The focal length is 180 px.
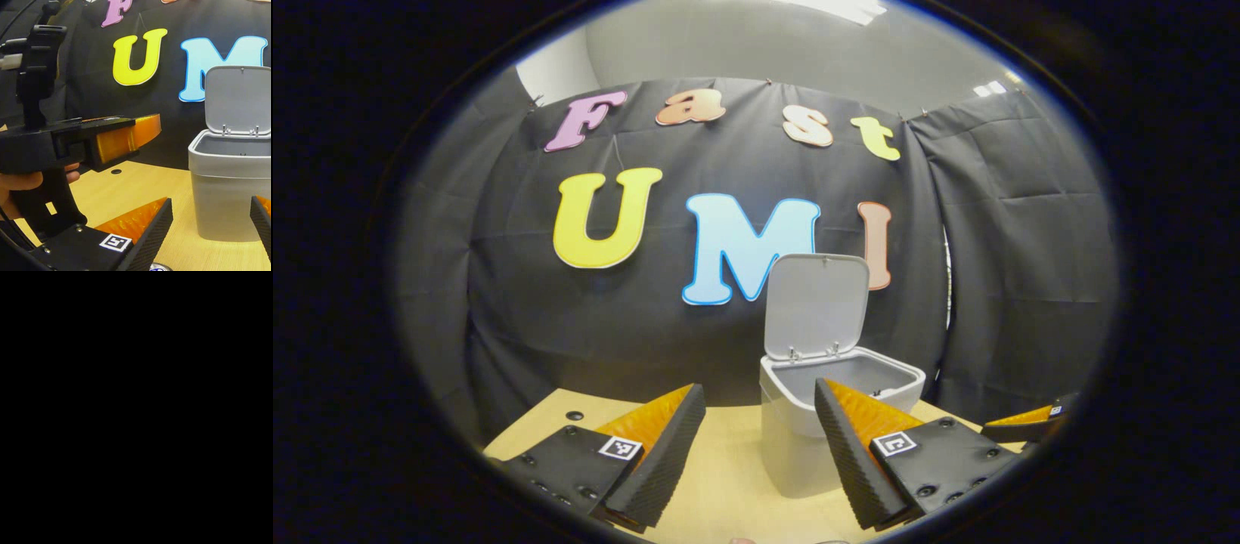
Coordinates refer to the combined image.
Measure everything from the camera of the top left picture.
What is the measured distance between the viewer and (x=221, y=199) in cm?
26.5

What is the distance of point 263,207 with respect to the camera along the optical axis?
97mm

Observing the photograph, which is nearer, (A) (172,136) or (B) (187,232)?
(B) (187,232)

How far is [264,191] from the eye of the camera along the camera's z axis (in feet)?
0.700

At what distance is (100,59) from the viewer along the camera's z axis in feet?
2.893

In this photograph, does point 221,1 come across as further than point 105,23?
No

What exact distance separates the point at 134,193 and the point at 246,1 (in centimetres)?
101.9

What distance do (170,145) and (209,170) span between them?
0.502 metres

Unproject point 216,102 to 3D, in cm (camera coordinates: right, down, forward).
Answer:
(20.1, -9.8, 38.6)

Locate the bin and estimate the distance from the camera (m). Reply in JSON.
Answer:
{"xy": [236, 207], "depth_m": 0.253}

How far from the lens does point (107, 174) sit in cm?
81.2

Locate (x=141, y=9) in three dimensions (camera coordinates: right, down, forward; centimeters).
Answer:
(-6.9, -75.1, 70.2)

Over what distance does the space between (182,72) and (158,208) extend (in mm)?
631

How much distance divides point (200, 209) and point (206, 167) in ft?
0.404

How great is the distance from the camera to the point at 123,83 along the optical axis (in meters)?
0.808

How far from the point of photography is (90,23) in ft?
2.997

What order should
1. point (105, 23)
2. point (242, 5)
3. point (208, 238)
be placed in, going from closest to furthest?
1. point (208, 238)
2. point (242, 5)
3. point (105, 23)

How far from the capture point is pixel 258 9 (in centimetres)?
37.4
